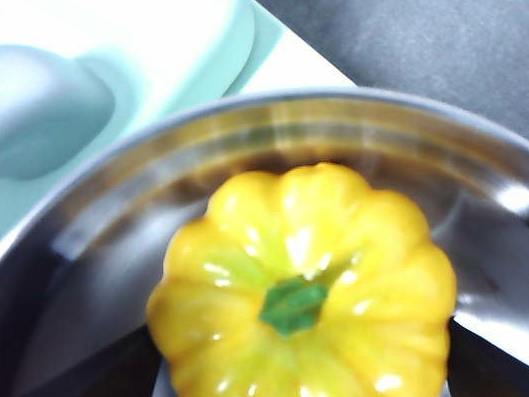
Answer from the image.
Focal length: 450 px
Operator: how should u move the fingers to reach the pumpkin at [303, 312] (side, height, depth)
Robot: Travel 0.000 m left, 0.014 m up and 0.012 m back.
